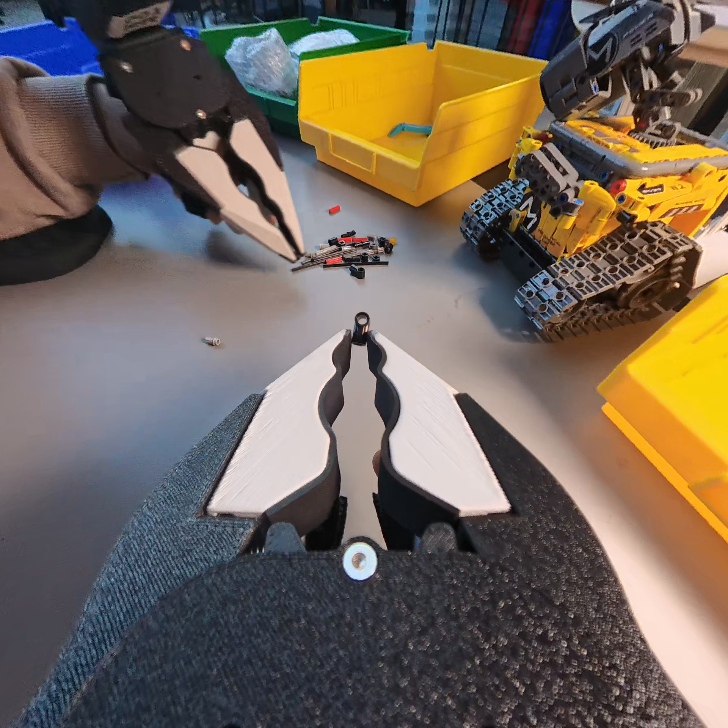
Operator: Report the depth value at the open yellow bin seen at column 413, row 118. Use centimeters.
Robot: 52.6 cm
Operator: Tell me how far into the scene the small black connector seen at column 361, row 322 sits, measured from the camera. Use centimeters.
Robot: 15.2 cm
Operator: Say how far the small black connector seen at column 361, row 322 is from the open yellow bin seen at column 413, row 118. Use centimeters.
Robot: 55.6 cm
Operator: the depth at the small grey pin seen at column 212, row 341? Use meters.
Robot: 0.231 m
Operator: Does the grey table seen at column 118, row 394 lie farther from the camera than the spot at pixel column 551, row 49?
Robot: no
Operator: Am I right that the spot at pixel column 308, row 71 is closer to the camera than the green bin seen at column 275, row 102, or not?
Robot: yes
